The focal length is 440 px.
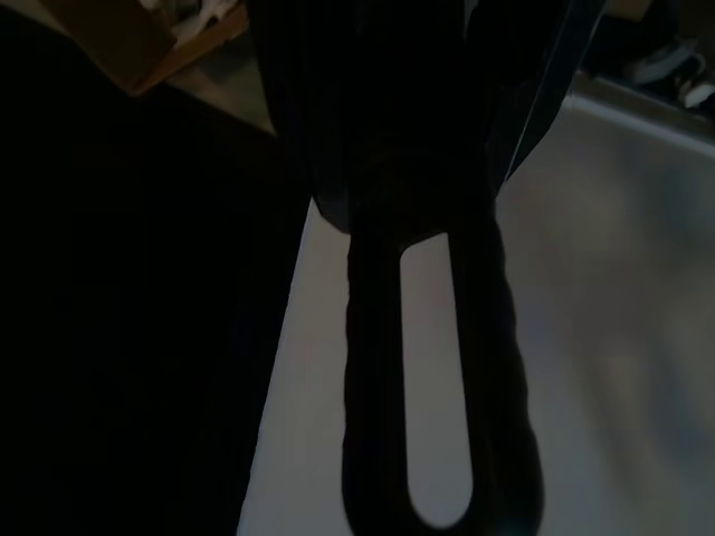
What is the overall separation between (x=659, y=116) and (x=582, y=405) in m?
0.50

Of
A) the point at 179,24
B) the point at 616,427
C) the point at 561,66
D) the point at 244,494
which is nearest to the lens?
the point at 561,66

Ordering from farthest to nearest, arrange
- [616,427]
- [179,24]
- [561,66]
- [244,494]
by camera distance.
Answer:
[179,24]
[616,427]
[244,494]
[561,66]

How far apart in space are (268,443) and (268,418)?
1.6 cm

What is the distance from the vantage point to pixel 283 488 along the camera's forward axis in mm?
271

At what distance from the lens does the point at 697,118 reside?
0.65 m

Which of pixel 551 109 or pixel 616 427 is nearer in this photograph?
pixel 551 109

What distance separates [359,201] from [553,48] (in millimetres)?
35

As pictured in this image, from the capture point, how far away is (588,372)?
387 mm

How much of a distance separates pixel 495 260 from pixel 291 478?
25.7 cm

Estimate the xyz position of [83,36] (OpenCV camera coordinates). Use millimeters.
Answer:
(-326, -287, 520)

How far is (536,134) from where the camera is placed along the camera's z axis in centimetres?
7.2

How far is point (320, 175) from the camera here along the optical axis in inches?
2.85

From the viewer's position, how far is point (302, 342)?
322 millimetres

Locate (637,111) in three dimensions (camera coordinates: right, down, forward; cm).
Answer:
(39.9, -23.8, 62.3)

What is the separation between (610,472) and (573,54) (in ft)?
1.24

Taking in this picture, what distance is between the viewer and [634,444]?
0.36 meters

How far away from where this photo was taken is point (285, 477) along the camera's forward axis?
0.28 metres

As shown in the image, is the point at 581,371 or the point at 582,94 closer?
the point at 581,371

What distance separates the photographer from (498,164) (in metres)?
0.07

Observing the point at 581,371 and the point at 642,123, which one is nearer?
the point at 581,371

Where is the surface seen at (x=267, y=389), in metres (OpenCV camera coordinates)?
(-0.061, 0.076, 0.300)

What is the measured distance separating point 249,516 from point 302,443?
0.05m
